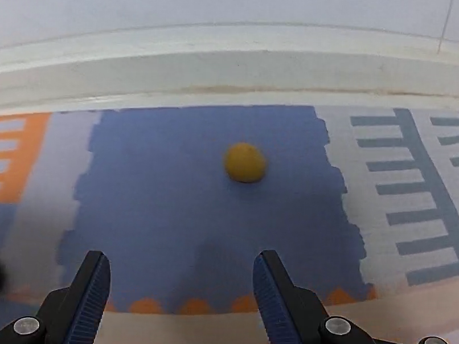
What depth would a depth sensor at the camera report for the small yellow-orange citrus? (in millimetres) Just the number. 234
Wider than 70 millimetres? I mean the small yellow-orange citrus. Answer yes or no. no
